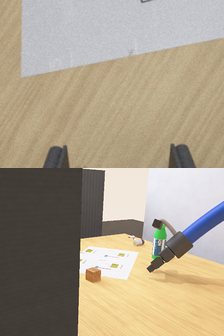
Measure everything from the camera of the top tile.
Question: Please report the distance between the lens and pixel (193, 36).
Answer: 14.5cm

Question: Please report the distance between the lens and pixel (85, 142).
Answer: 14.8cm

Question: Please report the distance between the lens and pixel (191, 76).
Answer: 14.0cm

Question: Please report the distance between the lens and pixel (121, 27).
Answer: 16.1cm

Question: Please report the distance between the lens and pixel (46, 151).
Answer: 15.3cm

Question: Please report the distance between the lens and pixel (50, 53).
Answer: 17.2cm

